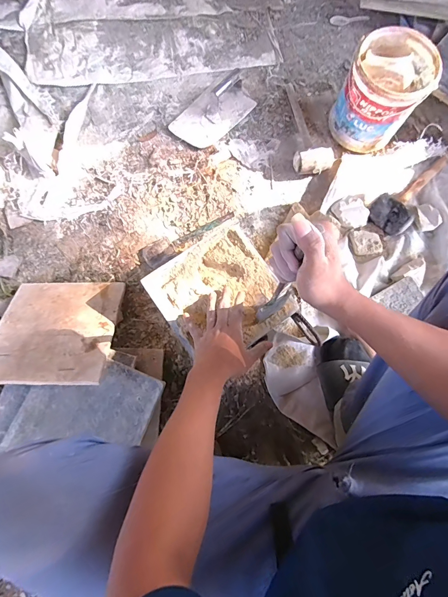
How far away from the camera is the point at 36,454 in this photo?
35.3cm

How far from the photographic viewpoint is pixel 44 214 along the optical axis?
0.797m

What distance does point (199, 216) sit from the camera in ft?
2.644

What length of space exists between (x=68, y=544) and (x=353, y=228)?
802 millimetres

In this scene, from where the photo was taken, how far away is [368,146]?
832mm

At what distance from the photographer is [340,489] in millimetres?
400

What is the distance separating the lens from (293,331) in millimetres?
735

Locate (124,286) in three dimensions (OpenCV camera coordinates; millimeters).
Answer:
(-235, -28, 752)

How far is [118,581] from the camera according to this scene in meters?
0.274

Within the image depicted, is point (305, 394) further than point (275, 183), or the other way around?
point (275, 183)

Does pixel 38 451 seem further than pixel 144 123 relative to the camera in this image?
No

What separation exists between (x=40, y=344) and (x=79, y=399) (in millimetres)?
136

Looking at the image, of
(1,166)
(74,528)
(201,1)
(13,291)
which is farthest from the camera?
(201,1)

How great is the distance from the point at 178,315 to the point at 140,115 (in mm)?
618

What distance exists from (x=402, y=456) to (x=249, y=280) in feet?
1.223

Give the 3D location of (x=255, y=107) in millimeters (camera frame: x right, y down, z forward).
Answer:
(86, -528, 877)

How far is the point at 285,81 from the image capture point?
0.902 metres

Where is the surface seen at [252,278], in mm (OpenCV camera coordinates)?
(56, -40, 631)

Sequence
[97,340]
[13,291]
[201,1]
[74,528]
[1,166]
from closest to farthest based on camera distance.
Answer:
[74,528] < [97,340] < [13,291] < [1,166] < [201,1]

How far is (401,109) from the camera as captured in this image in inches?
28.09

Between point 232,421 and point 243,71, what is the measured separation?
0.937m

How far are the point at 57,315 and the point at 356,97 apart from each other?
0.824 metres
